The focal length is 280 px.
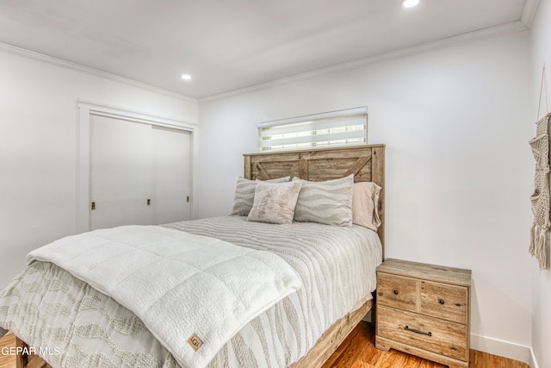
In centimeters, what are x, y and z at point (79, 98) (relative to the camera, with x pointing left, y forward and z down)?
(203, 288, -88)

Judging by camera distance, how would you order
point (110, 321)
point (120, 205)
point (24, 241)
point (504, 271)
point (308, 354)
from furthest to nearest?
point (120, 205) > point (24, 241) > point (504, 271) > point (308, 354) > point (110, 321)

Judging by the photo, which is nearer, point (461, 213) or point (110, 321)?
point (110, 321)

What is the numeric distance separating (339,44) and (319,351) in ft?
7.56

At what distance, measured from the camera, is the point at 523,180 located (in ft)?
6.63

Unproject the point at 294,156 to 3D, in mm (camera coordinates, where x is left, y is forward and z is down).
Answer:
(-205, 3072, -305)

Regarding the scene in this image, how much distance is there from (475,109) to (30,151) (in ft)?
12.7

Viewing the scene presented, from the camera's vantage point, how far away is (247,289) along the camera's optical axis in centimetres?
107

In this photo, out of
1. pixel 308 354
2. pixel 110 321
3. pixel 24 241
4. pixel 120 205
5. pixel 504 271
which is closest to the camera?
pixel 110 321

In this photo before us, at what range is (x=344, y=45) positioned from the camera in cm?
241

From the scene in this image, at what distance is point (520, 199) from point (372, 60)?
1658 millimetres

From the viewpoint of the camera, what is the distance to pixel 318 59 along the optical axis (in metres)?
2.71

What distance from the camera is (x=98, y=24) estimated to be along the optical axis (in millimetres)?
2096

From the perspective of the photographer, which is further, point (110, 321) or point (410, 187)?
point (410, 187)

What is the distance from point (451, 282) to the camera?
192 cm

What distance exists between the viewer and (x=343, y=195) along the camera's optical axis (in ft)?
7.88

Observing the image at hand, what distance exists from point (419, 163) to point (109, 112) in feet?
10.6

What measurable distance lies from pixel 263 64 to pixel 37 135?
2265mm

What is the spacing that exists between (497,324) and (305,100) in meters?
2.60

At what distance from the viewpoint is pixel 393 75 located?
8.35ft

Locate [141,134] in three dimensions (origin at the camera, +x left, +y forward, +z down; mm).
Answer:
(1670, 3467, -623)

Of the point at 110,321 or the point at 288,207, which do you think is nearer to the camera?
the point at 110,321

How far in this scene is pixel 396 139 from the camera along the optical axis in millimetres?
2525
